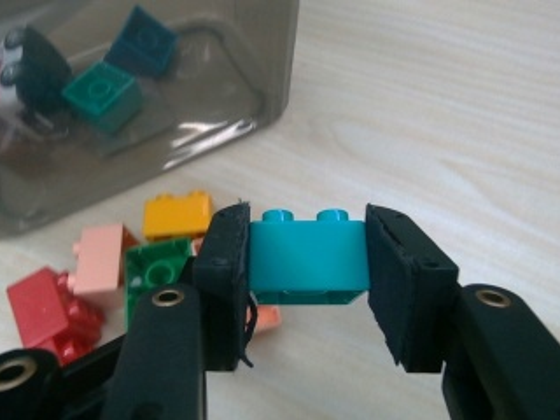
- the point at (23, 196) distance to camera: 0.18 m
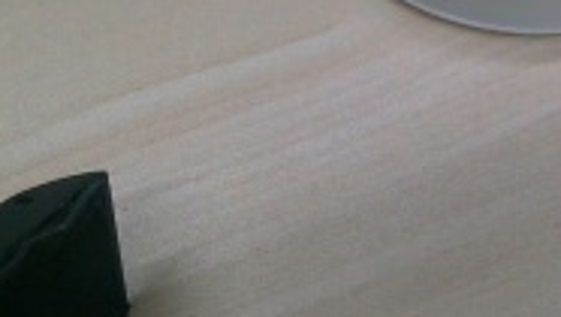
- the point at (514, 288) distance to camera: 0.09 m
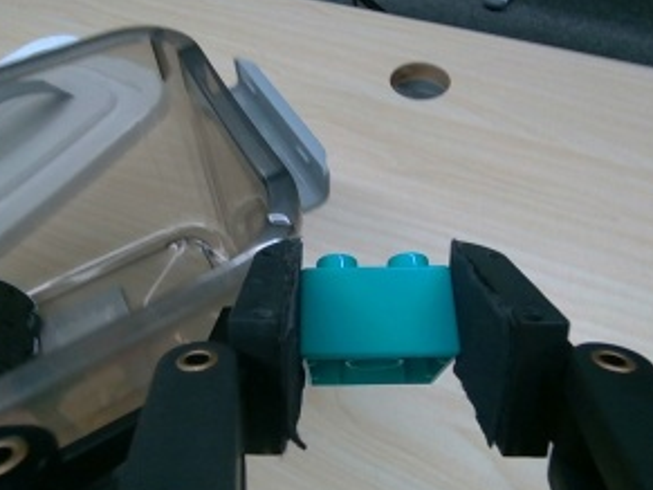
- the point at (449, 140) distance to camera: 0.36 m
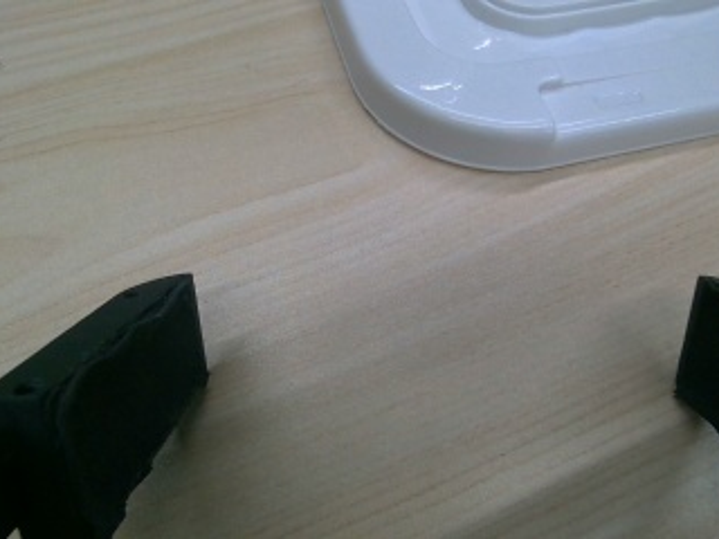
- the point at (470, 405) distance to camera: 0.09 m
